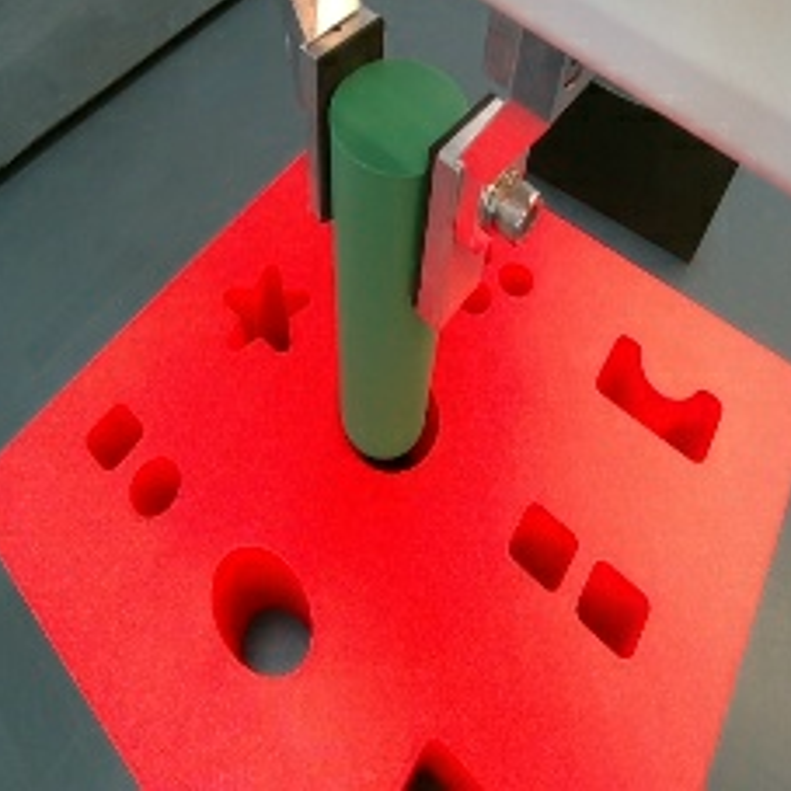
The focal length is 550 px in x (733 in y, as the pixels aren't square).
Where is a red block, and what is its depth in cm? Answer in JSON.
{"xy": [562, 587], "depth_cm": 17.3}
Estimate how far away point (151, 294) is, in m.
0.304
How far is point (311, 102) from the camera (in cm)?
13.0
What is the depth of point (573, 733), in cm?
15.5
